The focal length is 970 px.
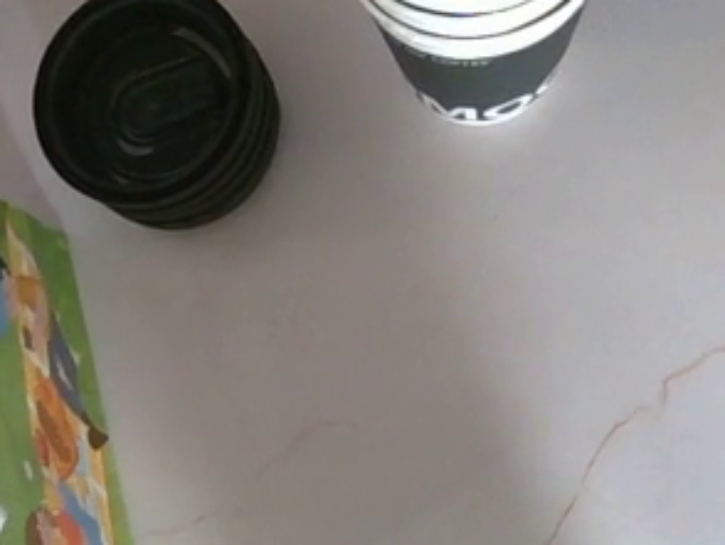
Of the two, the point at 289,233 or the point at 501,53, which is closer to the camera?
the point at 501,53

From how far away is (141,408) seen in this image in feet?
1.348

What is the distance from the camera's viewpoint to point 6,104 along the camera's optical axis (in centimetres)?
44.9

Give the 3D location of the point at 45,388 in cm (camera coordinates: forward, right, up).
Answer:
(34.9, -11.8, -4.3)

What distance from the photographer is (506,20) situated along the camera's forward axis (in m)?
0.296

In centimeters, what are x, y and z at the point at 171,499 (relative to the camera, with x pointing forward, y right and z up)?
(40.1, -8.1, -9.6)

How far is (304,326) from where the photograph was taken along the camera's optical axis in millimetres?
408

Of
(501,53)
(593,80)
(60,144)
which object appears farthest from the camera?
(593,80)

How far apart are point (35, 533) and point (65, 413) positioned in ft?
0.220

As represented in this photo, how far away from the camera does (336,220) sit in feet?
1.363

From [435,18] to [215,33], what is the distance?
0.110 m

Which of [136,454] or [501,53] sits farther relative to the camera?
[136,454]

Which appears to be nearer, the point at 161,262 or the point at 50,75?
the point at 50,75

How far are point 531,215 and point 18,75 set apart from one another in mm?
246

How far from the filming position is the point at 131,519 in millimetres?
402

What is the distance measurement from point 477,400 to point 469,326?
3.0 centimetres

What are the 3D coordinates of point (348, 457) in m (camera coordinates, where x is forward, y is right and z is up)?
(0.396, -0.006, -0.076)

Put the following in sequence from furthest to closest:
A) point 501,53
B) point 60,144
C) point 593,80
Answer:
point 593,80 → point 60,144 → point 501,53

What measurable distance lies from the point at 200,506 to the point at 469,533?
4.34 inches

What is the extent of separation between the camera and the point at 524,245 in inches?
15.87

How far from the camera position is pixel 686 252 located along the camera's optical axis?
1.295 ft

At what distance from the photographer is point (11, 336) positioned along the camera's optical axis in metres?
0.333

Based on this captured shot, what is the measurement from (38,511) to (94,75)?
0.179 metres
